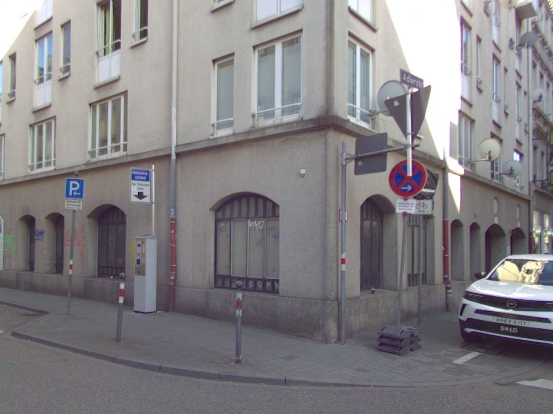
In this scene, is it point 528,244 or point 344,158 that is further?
point 528,244

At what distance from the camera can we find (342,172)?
8039 mm

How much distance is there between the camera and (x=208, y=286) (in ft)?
30.1

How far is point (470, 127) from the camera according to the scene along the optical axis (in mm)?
14644

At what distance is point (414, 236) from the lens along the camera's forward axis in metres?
11.1

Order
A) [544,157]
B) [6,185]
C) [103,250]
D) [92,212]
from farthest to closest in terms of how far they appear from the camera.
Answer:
[544,157]
[6,185]
[103,250]
[92,212]

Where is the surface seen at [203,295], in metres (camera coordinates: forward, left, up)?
(9.17, 1.49, -1.76)

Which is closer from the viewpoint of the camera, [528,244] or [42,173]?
[42,173]

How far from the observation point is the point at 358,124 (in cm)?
841

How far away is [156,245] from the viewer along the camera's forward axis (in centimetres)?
955

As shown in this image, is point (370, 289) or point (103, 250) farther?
point (103, 250)

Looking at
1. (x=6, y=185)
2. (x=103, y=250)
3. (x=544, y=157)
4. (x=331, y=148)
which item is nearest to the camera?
(x=331, y=148)

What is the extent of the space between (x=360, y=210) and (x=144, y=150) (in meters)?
5.07

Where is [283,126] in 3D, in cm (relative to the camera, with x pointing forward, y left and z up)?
(827, -10, 137)

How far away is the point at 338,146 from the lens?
806 centimetres

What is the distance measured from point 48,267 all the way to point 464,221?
12.0 meters

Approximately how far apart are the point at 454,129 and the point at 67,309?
10963mm

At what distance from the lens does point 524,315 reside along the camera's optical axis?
7369mm

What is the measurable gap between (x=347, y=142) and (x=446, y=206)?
5413 millimetres

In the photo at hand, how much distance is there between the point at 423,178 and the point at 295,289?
2704 mm

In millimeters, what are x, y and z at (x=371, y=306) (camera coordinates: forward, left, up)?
(8626, -1693, -1777)

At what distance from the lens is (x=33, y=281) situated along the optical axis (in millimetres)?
13001

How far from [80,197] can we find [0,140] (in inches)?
339
